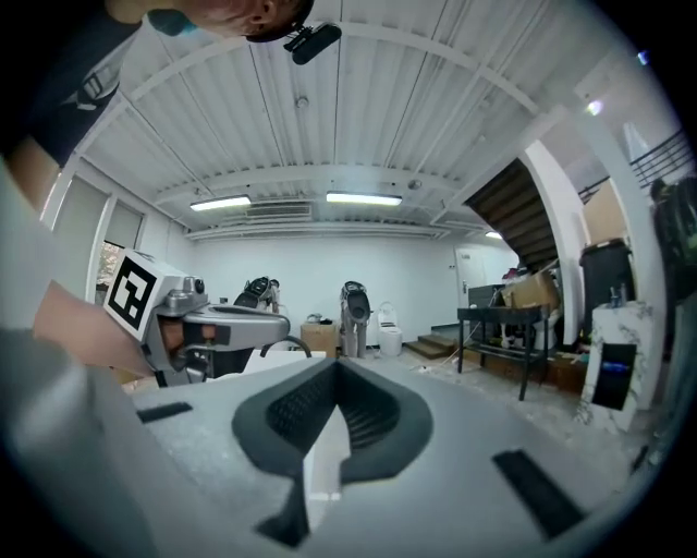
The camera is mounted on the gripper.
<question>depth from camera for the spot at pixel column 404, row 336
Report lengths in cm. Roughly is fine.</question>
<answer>331 centimetres</answer>
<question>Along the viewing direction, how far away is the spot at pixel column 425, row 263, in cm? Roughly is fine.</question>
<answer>357 centimetres</answer>
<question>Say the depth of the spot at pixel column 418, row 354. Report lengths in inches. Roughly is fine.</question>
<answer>103 inches</answer>
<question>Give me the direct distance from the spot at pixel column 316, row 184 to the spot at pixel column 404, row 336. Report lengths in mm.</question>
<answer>3408 millimetres</answer>
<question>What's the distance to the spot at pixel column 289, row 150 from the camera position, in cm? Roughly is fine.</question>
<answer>173 centimetres</answer>
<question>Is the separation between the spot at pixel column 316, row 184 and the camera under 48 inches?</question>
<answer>no</answer>
